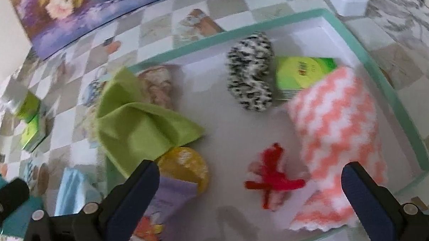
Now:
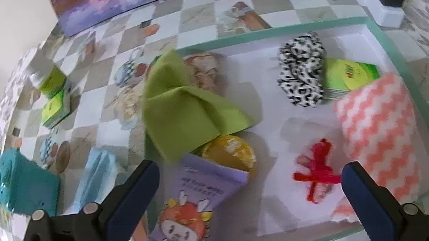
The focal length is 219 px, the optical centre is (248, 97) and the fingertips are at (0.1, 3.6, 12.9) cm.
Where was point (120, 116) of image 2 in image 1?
[88, 135]
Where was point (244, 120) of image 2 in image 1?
[193, 130]
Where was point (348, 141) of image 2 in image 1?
[301, 144]
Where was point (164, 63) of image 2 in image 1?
[115, 81]
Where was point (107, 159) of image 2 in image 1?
[77, 179]
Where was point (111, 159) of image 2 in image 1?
[81, 178]
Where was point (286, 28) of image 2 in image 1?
[238, 31]
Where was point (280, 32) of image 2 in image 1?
[231, 36]
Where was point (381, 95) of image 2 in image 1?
[331, 91]
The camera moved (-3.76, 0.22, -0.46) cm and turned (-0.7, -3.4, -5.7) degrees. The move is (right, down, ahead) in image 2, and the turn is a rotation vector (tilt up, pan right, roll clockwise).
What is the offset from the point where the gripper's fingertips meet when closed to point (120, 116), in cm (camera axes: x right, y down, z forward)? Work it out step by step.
Match in image 1: (88, 135)
Lens distortion: too large to triangulate
Depth ≈ 25.5 cm
Right of the camera ≈ -17.0 cm
Down from the camera ≈ 2.5 cm
Offset = (right, down, depth) − fingertips = (-17.0, 2.5, 25.5) − (0.1, 3.6, 12.9) = (-17.1, -1.1, 12.6) cm
Is that point where the fingertips would close? no
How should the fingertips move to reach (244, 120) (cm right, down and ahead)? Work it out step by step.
Match in image 1: (193, 130)
Lens distortion: small
With the camera's turn undone = (193, 130) rotated by (0.7, 3.4, 5.7) degrees = (204, 122)
Disparity in x = 204 − 244 = -40 px
Pixels from centre = 204 − 248 = -44 px
Depth = (focal length × move right − pixels from centre × move ahead) ÷ disparity = (219 × (-3.76) − (-44) × (-0.46)) ÷ (-40) = (-823.44 − 20.24) ÷ (-40) = -843.68 ÷ (-40) = 21.1 cm
Right of the camera = (x − centre x) × depth ÷ focal length = (244 − 248) × 21.1 ÷ 219 = -0.4 cm
Down from the camera = (y − centre y) × depth ÷ focal length = (120 − 97) × 21.1 ÷ 219 = 2.2 cm
Offset = (right, down, depth) − fingertips = (-0.4, 2.2, 21.1) − (0.1, 3.6, 12.9) = (-0.5, -1.4, 8.2) cm
Is that point where the fingertips would close? no
